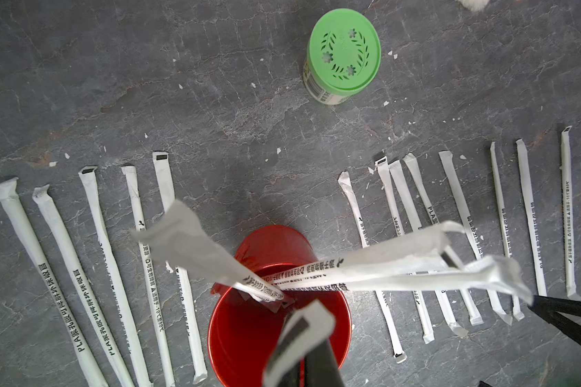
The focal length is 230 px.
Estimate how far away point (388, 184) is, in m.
0.277
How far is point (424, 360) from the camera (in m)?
0.305
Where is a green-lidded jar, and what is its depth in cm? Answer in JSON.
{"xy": [343, 58], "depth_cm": 21.0}
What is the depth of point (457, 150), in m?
0.292
